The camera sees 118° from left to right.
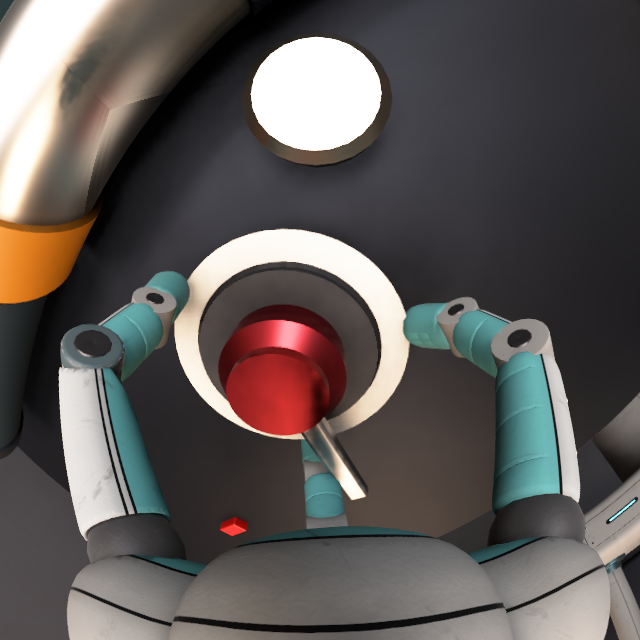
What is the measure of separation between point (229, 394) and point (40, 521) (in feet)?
5.18

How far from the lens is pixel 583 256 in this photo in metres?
0.16

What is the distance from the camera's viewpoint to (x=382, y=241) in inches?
6.51

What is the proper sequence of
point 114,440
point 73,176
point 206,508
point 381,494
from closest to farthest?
point 114,440
point 73,176
point 381,494
point 206,508

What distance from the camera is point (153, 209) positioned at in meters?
0.16

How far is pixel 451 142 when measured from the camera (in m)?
0.14

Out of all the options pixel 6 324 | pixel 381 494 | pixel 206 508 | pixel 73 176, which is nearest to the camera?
pixel 73 176

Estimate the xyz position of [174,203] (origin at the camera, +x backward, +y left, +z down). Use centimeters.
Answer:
(-15.8, 8.4, -6.8)

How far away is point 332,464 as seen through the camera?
0.16m

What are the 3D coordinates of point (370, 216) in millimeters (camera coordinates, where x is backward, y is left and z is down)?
(-160, -27, -56)

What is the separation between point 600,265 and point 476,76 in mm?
159

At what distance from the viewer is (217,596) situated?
0.068 feet

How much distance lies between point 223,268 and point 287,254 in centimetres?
3.2

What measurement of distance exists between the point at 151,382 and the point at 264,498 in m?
0.16

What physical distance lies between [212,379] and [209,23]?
17.2 cm

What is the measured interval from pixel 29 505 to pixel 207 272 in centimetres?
160.0

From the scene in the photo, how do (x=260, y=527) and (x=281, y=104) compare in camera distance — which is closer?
(x=281, y=104)

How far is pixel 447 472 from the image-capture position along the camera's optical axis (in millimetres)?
245

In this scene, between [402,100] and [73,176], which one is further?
[402,100]

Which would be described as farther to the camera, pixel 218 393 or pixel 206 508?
pixel 206 508

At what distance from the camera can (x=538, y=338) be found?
8.1 centimetres

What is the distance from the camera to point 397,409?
213 mm

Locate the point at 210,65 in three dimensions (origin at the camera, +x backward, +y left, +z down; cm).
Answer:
(-12.4, 6.1, -14.1)
